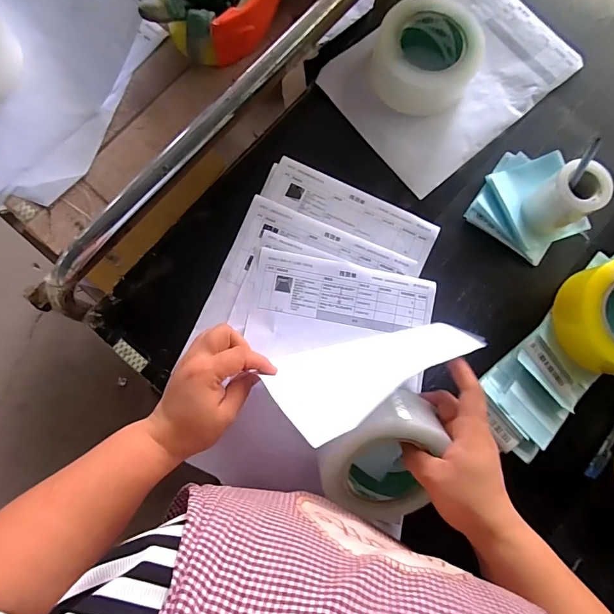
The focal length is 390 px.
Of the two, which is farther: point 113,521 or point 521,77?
point 521,77

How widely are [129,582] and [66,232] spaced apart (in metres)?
0.36

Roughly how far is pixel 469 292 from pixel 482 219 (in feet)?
0.30

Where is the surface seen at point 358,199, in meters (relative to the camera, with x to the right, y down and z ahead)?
(0.062, -0.130, 0.482)

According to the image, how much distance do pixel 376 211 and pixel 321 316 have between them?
5.69 inches

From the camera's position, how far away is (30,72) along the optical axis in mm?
438

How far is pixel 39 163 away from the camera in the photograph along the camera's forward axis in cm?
42.2

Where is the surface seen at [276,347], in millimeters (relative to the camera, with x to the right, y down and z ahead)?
(-34, 47, 438)

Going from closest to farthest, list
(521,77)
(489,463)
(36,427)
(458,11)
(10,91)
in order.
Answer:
(489,463), (10,91), (458,11), (521,77), (36,427)

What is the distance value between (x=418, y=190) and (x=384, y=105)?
120mm

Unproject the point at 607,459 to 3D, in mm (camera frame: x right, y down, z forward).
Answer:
(337, 171, 446)

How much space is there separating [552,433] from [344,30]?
0.78m

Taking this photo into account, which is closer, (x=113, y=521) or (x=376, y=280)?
(x=113, y=521)

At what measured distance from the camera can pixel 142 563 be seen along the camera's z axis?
0.20 m

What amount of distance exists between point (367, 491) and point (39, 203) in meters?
0.46

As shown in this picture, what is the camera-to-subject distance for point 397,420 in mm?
338

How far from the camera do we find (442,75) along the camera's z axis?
0.49 m

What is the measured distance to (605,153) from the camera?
1.724 ft

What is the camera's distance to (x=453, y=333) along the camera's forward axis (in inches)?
16.15

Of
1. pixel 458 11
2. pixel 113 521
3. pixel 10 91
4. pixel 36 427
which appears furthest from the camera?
pixel 36 427

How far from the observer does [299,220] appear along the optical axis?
0.47 metres

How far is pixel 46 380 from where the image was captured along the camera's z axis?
1.26 metres

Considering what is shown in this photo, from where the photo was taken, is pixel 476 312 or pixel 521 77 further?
pixel 521 77
